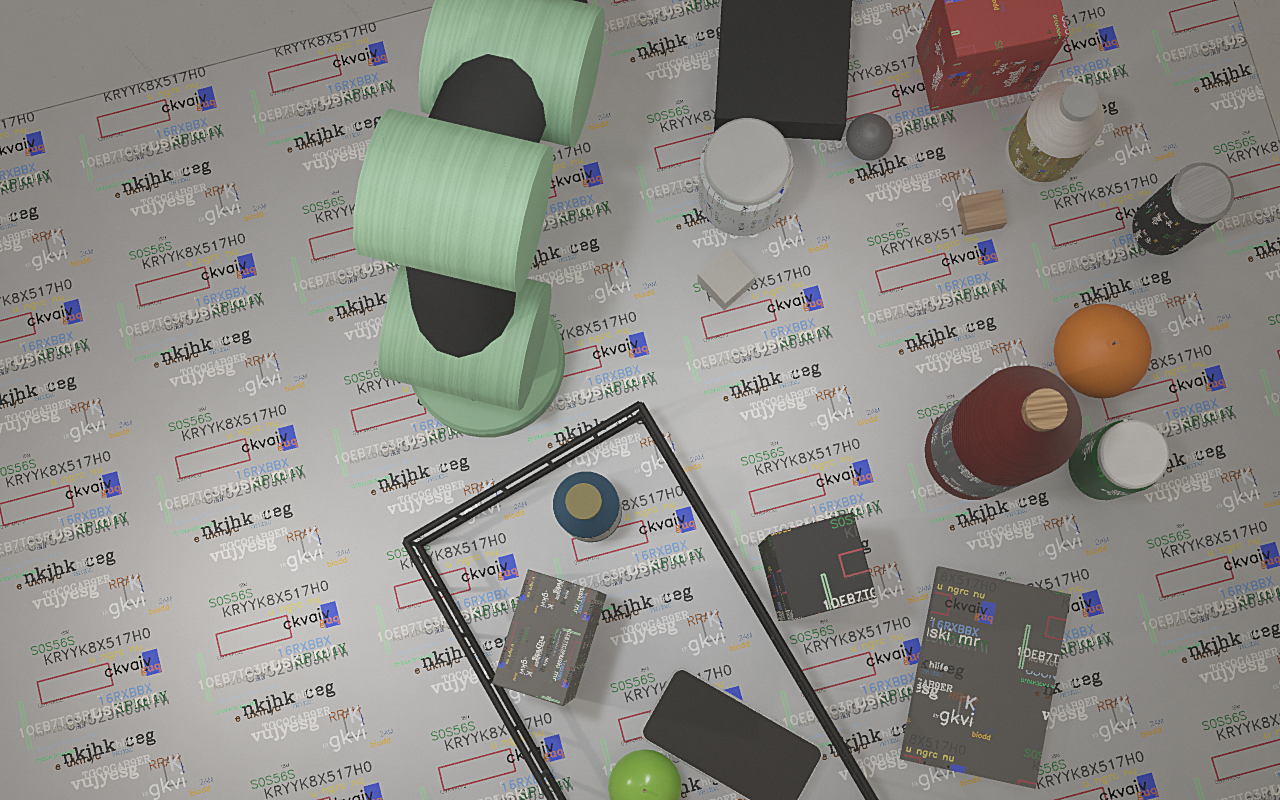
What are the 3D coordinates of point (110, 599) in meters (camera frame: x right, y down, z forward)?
(-0.480, 0.181, 1.556)

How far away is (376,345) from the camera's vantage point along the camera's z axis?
1.581 meters

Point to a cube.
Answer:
[726,278]

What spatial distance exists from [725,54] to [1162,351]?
0.481m

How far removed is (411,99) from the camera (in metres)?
1.611

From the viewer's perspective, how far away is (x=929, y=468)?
154.9cm

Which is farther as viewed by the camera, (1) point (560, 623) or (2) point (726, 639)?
(2) point (726, 639)

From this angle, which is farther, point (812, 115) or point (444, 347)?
point (812, 115)

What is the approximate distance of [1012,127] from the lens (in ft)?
5.235

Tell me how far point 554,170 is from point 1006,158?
0.419 m

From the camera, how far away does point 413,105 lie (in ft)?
5.284

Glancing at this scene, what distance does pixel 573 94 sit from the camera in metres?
1.252

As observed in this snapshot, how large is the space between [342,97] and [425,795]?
0.647 m

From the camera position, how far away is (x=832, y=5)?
5.127 ft

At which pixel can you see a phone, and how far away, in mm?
(730,740), 1520 mm

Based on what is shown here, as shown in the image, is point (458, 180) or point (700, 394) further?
point (700, 394)

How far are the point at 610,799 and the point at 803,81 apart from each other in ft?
2.167

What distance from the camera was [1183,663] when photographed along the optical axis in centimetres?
152.9

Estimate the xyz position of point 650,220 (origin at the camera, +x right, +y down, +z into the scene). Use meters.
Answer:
(0.010, -0.166, 1.591)
